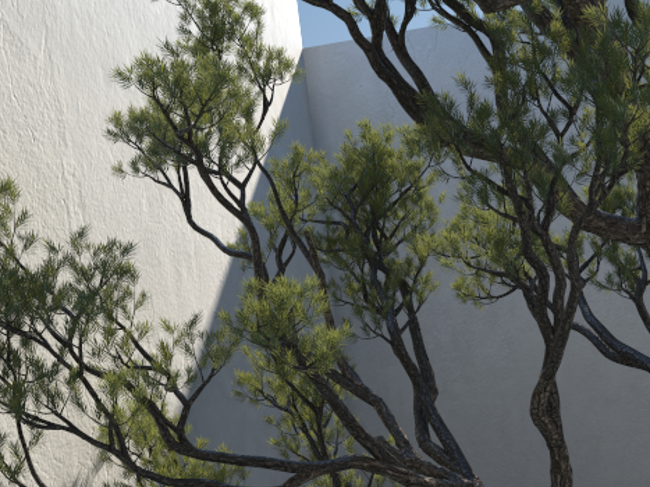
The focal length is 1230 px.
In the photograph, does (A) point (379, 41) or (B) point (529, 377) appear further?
(B) point (529, 377)

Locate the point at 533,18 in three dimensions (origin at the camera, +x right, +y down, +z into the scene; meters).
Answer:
(0.53, -0.57, 3.13)

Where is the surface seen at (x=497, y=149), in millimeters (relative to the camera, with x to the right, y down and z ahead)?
(358, -195, 2548)

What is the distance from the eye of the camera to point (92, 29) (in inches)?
157

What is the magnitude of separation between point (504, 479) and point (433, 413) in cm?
277

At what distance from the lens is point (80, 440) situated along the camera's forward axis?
136 inches

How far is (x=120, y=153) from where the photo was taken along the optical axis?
13.2ft

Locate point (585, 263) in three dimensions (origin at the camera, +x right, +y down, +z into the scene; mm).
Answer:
(811, 61, 3787)

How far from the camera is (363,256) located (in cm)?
369

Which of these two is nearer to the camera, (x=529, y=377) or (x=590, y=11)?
(x=590, y=11)

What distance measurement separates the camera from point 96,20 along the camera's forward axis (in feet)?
13.2

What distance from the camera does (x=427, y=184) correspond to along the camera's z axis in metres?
3.89

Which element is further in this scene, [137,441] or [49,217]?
[49,217]

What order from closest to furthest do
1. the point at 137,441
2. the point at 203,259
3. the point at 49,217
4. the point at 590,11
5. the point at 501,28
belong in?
1. the point at 590,11
2. the point at 501,28
3. the point at 137,441
4. the point at 49,217
5. the point at 203,259

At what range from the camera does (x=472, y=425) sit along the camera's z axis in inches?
237

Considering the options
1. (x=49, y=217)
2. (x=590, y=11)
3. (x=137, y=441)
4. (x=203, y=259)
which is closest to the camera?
(x=590, y=11)

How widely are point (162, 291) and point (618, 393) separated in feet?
8.63

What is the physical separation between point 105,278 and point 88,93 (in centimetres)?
139

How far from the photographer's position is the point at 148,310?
4041 mm

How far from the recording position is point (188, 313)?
4.37 meters

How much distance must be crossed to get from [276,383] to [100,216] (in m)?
0.79

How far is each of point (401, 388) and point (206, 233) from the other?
2.92 metres

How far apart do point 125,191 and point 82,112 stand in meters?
0.32
